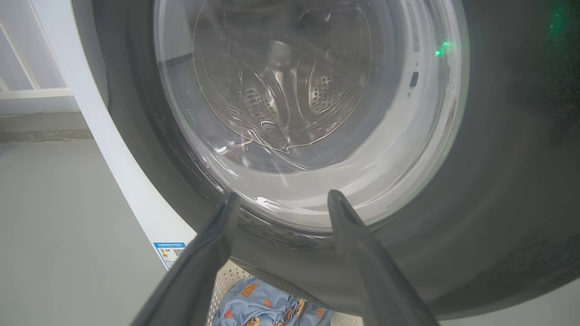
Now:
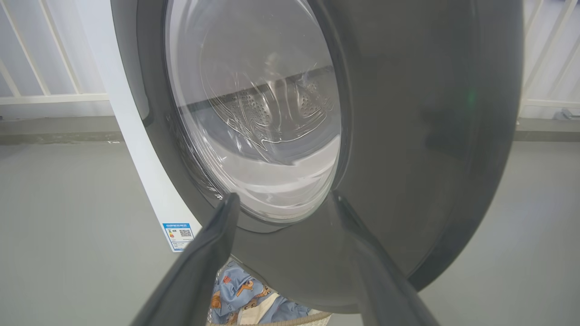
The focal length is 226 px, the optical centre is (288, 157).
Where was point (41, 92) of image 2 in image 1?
[30, 86]
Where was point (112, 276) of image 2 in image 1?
[99, 299]
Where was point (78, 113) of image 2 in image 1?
[71, 108]
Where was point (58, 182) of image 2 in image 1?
[47, 185]
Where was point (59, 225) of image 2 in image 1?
[45, 235]
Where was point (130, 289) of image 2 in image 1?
[119, 316]
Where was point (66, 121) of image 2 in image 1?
[58, 117]
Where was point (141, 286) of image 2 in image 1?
[130, 313]
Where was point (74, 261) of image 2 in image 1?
[59, 279]
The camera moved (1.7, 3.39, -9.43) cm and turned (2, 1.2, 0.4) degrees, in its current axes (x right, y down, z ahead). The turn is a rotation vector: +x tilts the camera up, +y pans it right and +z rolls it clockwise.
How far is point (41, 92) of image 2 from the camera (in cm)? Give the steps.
Match in image 1: (30, 86)
Lens distortion: too large to triangulate
Depth ≈ 95.4 cm
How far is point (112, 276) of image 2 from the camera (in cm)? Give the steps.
Match in image 1: (99, 299)
Lens distortion: too large to triangulate
Depth ≈ 55.1 cm
